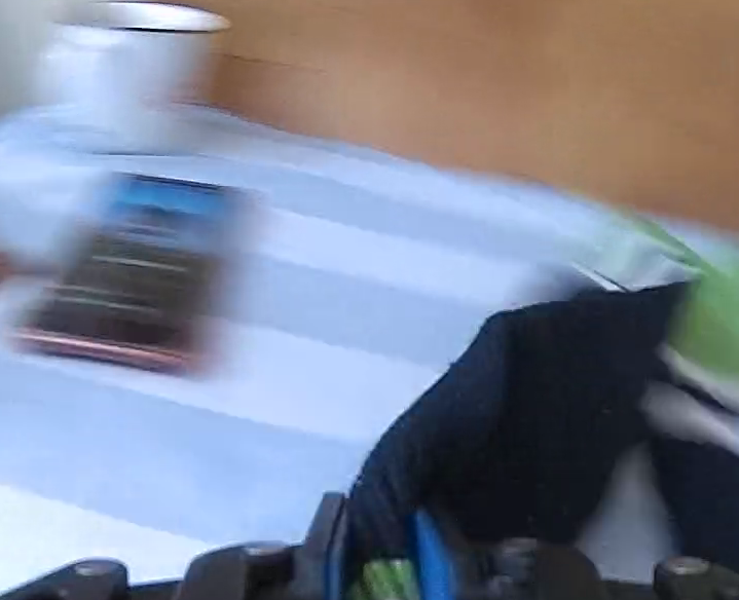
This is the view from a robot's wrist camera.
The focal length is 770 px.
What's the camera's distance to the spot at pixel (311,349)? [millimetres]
327
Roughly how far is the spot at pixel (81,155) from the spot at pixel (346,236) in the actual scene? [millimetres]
177
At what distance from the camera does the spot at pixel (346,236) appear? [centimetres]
42.7
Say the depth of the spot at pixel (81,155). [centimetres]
45.1
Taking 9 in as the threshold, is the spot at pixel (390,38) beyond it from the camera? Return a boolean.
True
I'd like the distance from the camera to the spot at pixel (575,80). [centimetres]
53.7
